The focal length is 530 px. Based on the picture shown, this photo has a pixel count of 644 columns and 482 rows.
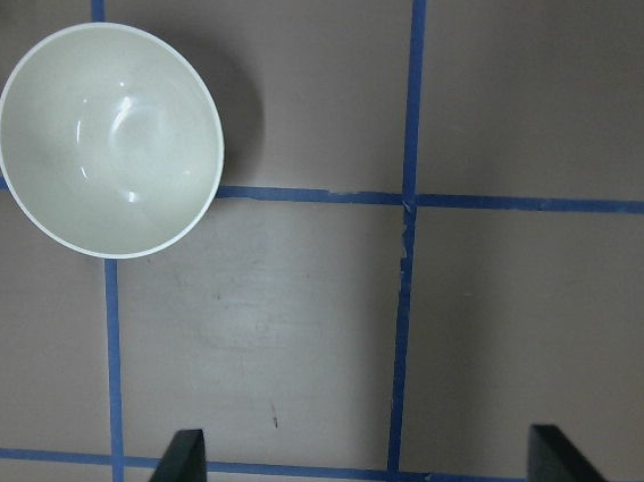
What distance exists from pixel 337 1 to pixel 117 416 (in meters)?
0.38

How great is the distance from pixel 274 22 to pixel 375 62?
0.265 ft

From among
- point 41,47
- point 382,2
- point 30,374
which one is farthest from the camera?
point 30,374

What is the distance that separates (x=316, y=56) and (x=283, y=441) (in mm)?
318

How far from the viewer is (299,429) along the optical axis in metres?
0.45

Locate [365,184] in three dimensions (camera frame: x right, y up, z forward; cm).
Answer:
(3.4, 4.4, 41.1)

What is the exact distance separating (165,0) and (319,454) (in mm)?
385

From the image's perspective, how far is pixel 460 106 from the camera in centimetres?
39.9

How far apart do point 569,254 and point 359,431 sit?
22.5 cm

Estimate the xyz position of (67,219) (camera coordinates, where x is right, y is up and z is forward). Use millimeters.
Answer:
(-179, 15, 371)

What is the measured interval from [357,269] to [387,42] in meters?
0.17

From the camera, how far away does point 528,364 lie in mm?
431

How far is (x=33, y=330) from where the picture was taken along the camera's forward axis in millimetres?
442

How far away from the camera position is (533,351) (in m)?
0.43

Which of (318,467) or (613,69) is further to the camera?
(318,467)

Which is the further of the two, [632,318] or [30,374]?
[30,374]

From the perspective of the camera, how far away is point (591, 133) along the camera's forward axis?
39.8cm

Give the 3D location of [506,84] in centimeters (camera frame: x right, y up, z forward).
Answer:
(13.7, 11.7, 39.5)

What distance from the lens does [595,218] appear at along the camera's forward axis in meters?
0.41

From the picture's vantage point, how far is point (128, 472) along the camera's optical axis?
46.1 cm

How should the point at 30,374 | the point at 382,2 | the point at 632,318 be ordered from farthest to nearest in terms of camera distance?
1. the point at 30,374
2. the point at 632,318
3. the point at 382,2

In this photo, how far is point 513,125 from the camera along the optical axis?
1.311ft
